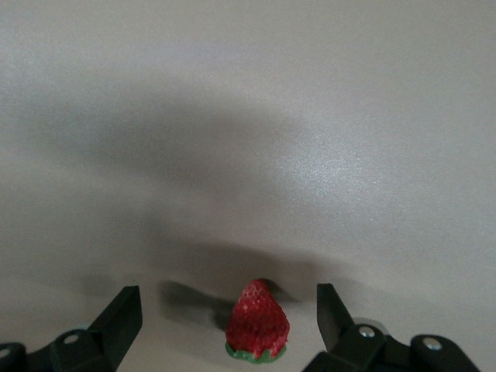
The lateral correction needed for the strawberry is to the right.
